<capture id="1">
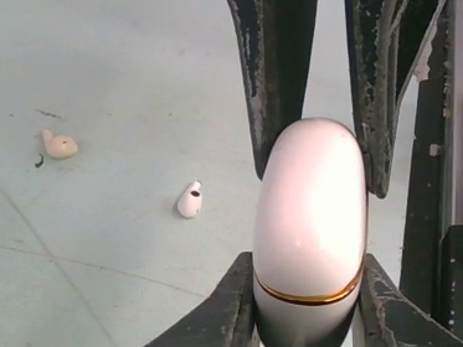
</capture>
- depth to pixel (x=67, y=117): 412 mm
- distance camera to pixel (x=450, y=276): 331 mm
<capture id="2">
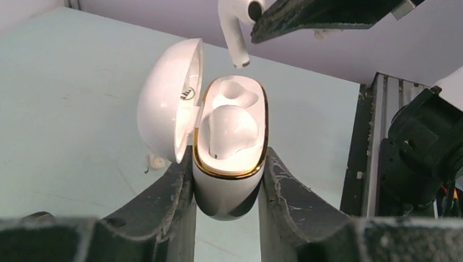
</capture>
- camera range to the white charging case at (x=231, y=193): 104 mm
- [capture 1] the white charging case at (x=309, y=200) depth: 106 mm
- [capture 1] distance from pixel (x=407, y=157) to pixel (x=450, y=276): 113 mm
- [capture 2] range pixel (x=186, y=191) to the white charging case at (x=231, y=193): 13 mm
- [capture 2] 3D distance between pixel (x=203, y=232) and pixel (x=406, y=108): 274 mm
